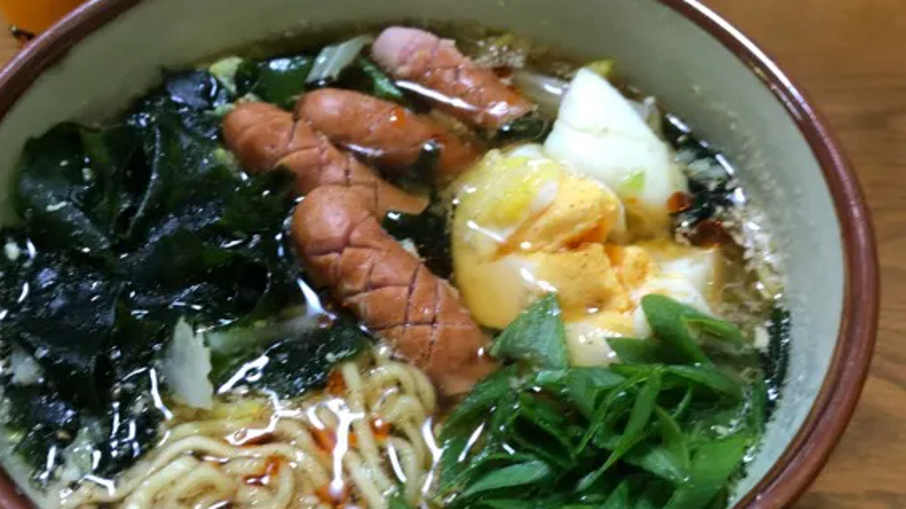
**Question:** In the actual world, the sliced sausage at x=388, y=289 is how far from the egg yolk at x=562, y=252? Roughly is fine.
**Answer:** Around 3 centimetres.

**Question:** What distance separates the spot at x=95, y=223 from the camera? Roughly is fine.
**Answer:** 28 centimetres.

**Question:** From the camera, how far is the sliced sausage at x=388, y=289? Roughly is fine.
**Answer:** 28 centimetres from the camera.

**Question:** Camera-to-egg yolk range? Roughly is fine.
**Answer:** Maybe 28 centimetres.

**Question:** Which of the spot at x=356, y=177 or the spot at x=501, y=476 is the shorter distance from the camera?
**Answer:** Looks like the spot at x=501, y=476.

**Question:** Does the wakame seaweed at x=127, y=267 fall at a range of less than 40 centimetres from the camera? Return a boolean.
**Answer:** true

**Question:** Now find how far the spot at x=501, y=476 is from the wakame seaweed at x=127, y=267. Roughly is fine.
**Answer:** 8 centimetres or so.

